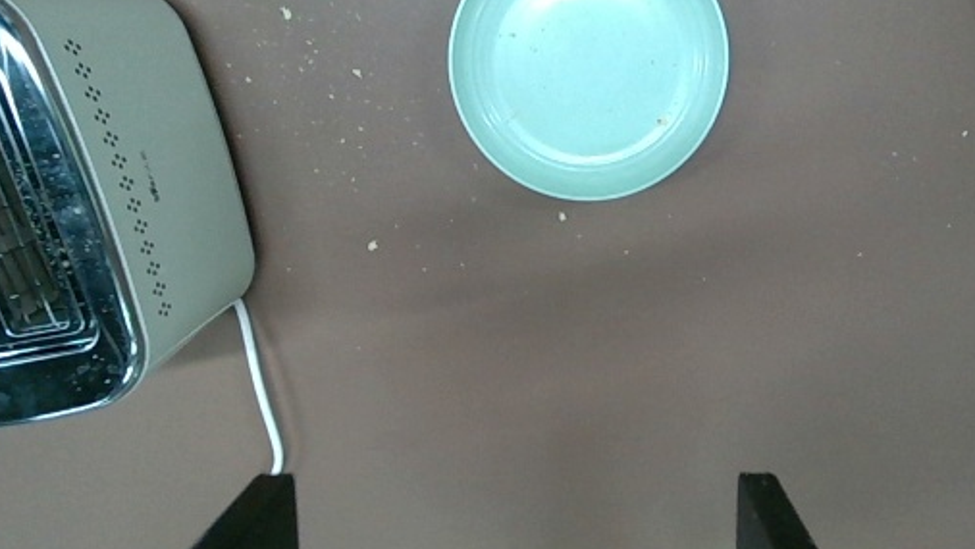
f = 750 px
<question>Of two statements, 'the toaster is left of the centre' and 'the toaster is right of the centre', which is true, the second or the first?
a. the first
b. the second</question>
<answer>a</answer>
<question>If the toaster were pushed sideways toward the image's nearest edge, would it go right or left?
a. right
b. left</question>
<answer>b</answer>
